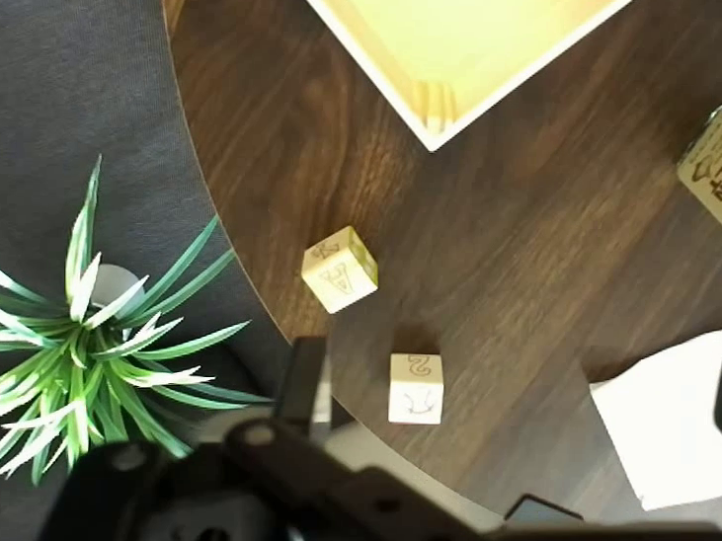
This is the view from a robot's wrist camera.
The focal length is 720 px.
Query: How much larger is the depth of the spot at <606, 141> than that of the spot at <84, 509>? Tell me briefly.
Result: Something like 27.7 centimetres.
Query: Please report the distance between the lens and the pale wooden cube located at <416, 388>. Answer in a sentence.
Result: It's roughly 41.4 centimetres from the lens.
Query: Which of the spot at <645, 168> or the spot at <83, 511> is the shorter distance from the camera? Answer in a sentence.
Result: The spot at <83, 511> is nearer.
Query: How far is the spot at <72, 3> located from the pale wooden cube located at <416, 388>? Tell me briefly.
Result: Looks like 78.9 centimetres.
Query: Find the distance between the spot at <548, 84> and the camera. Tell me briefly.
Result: 36.1 centimetres, roughly.
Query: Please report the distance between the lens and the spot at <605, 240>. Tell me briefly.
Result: Roughly 40.0 centimetres from the viewpoint.
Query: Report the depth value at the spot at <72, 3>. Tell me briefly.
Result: 95.3 centimetres.
